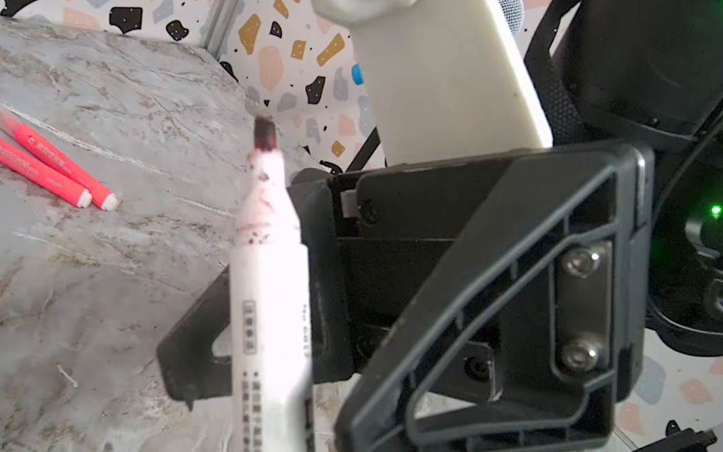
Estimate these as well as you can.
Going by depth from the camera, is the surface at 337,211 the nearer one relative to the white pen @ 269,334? No
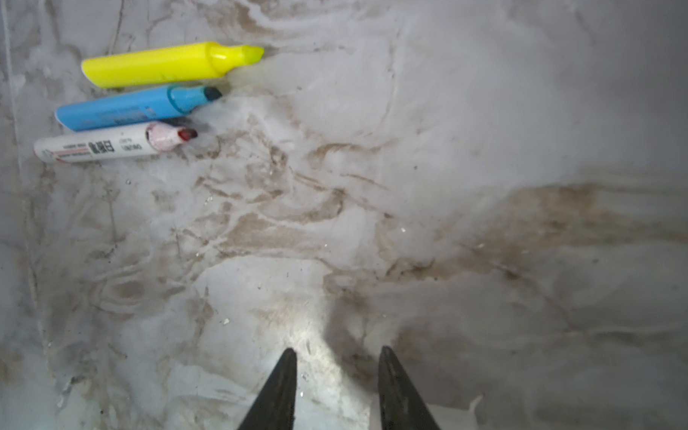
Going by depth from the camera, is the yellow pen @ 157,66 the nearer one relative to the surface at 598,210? No
